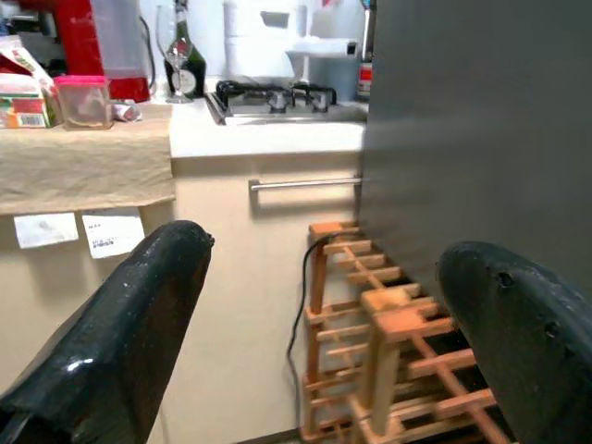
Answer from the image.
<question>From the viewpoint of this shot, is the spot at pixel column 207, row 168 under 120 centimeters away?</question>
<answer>yes</answer>
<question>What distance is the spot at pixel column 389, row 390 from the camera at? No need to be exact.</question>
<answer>about 46 centimeters</answer>
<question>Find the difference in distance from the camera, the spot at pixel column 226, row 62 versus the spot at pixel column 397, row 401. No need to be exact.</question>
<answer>about 37 centimeters</answer>
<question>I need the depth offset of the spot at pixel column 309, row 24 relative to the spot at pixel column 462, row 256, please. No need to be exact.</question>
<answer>about 80 centimeters</answer>
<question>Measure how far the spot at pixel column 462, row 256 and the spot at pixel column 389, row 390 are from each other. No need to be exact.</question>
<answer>about 42 centimeters</answer>
